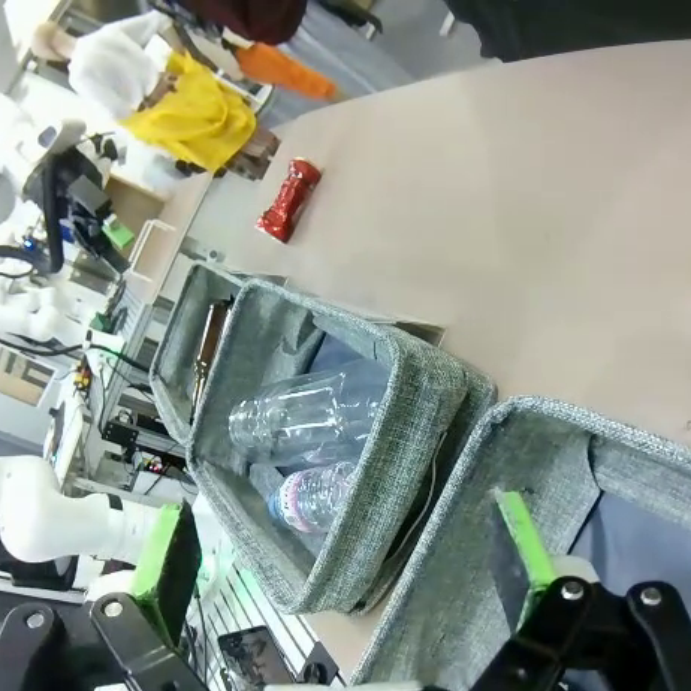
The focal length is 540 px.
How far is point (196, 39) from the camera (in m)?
2.111
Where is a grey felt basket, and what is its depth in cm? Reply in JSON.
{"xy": [277, 328], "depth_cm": 60.3}
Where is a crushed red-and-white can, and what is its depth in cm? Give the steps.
Pixel: (281, 217)
Opposite edges: (270, 235), (308, 162)
Size in pixels = √((308 - 270)² + (235 - 162)²) = 82 px
True size ≈ 12.3 cm
Depth = focal length × true size / size in pixels = 540 × 12.3 / 82 = 81.0 cm
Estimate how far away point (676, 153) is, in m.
0.309
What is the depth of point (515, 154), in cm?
45.3
